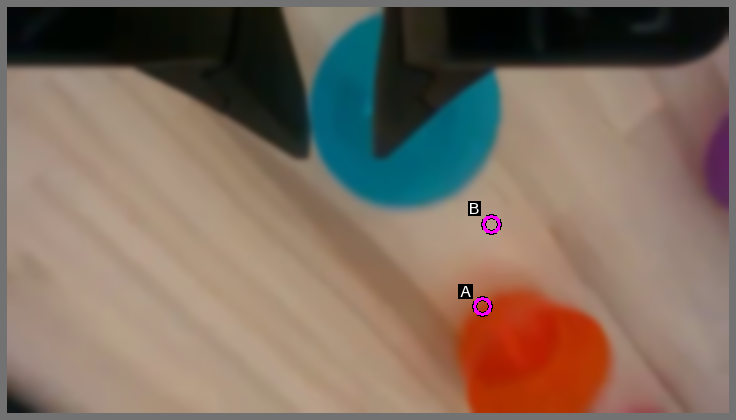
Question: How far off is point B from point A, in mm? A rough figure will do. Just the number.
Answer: 68

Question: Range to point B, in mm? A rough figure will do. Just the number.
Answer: 281

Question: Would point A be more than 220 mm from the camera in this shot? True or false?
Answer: True.

